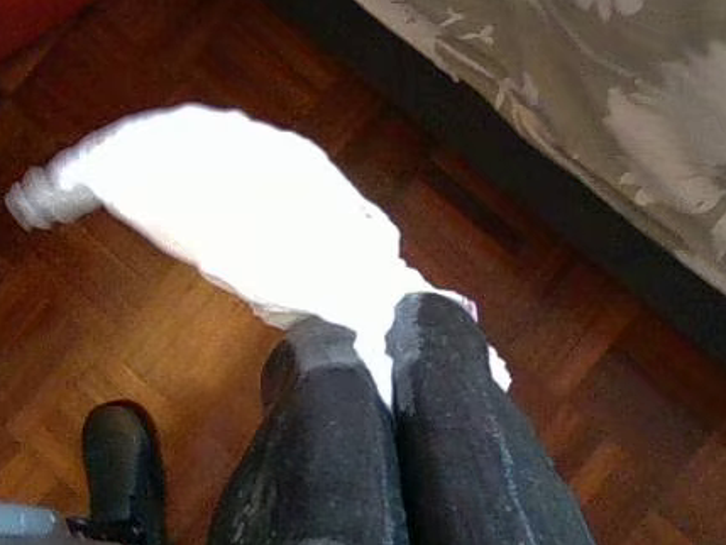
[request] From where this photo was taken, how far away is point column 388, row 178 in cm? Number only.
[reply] 68.0
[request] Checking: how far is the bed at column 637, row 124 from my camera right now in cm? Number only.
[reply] 41.8
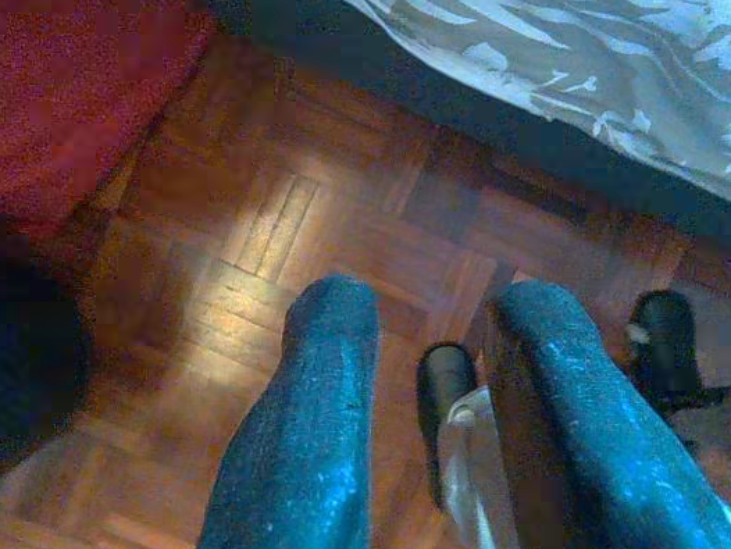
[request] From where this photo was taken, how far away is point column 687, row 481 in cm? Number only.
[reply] 5.6
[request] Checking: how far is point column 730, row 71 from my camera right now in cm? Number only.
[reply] 28.4
